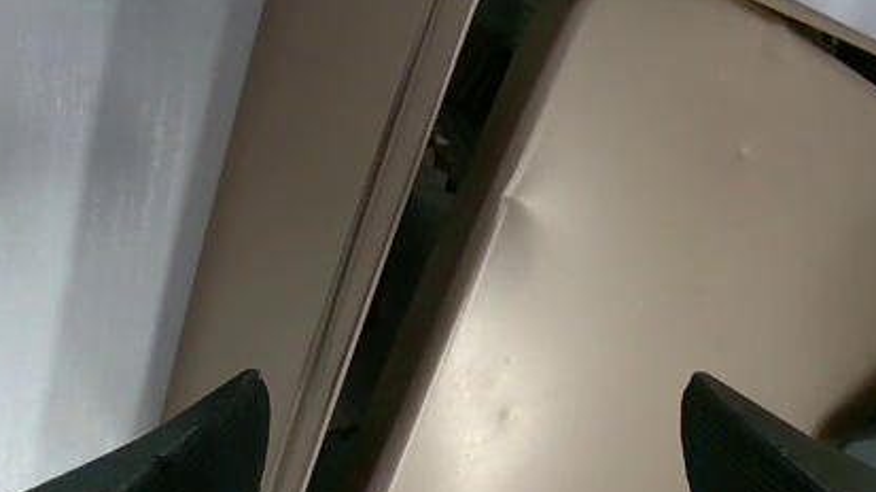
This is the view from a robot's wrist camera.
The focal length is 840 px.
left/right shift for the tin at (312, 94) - left: 3.1 cm
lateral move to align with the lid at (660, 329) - right: 4.2 cm
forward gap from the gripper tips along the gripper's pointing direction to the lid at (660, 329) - 3.4 cm
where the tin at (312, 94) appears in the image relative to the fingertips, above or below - above
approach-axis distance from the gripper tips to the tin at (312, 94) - 5.0 cm
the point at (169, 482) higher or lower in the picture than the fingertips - lower
